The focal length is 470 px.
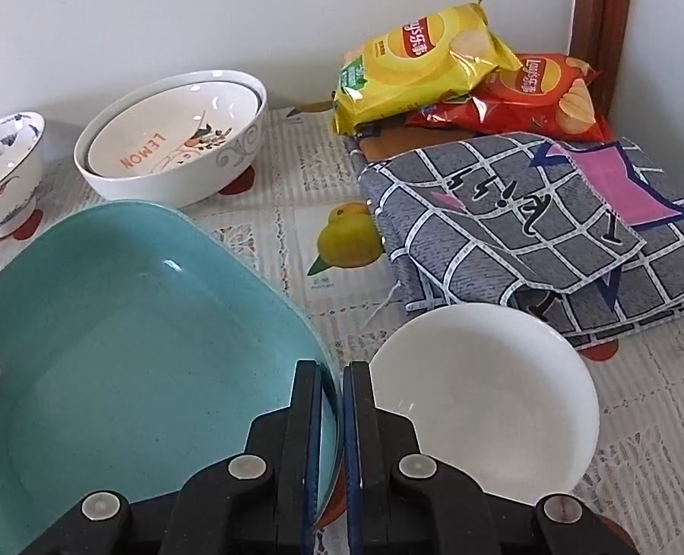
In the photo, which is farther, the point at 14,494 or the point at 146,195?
the point at 146,195

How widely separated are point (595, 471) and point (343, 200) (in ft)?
0.95

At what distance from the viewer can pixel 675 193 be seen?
0.32 meters

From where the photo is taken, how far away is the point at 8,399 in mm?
141

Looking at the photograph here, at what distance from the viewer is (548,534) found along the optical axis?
60mm

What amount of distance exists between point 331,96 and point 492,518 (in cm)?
54.4

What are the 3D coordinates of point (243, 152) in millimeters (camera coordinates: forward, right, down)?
(381, -83, -105)

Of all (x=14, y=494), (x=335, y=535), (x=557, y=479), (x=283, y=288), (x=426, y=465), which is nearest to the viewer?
(x=426, y=465)

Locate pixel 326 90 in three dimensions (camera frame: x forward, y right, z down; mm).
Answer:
(538, -18, -226)

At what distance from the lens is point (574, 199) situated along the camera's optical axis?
0.33 metres

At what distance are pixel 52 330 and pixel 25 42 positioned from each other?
0.46 meters

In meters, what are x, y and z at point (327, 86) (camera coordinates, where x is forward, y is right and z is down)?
(0.534, -0.016, -0.230)

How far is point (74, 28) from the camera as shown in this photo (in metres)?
0.41

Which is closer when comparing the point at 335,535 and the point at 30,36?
the point at 335,535

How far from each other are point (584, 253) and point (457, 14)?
0.835 feet

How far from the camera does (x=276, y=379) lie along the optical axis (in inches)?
5.50

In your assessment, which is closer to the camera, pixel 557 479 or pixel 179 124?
pixel 557 479

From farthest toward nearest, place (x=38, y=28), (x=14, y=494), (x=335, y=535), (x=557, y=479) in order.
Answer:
(x=38, y=28) → (x=335, y=535) → (x=557, y=479) → (x=14, y=494)

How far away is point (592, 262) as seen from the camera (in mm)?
295

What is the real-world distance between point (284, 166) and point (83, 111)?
277mm

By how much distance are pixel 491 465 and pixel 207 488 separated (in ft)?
0.70

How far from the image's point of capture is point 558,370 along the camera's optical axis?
0.23 m

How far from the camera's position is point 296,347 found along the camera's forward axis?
0.14 m
